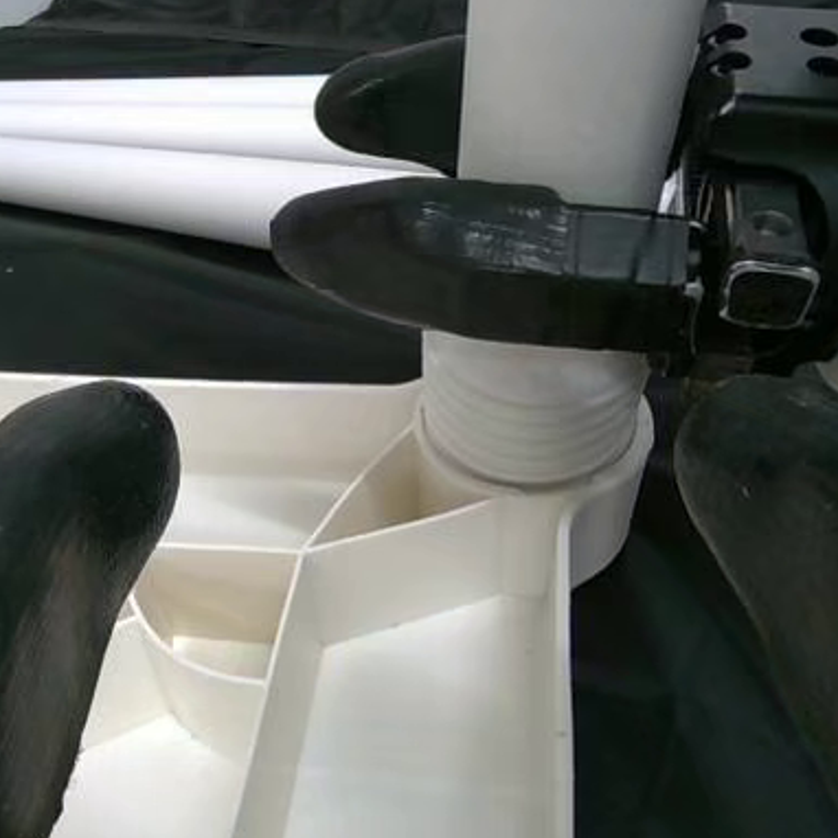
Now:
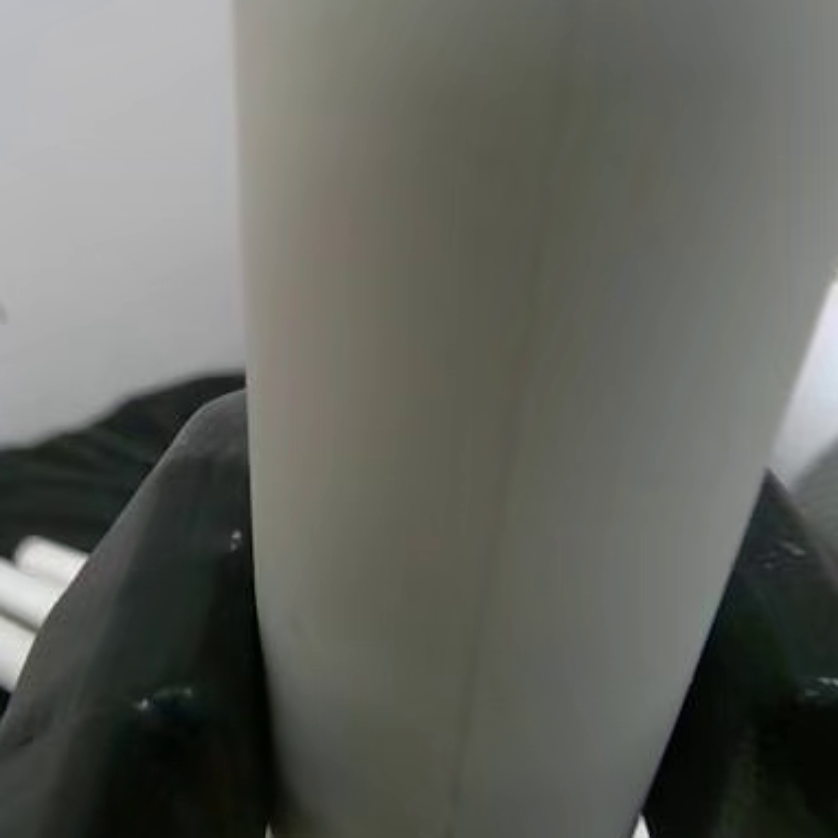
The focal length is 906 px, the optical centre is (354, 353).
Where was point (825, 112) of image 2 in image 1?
out of view
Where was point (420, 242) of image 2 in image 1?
out of view
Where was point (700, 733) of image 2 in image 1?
on the gripper
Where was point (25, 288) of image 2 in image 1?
out of view
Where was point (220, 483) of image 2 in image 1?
on the gripper
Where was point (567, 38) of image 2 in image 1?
out of view
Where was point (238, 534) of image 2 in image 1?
on the gripper
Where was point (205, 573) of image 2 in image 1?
on the gripper
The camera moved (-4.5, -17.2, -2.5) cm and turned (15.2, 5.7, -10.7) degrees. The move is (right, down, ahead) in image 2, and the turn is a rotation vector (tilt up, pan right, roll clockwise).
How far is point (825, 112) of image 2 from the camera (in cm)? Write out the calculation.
Match in image 1: out of view, so can't triangulate
Depth by eye ≈ 5.5 cm
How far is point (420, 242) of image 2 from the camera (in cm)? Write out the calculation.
Match in image 1: out of view, so can't triangulate
Depth by eye ≈ 5.8 cm
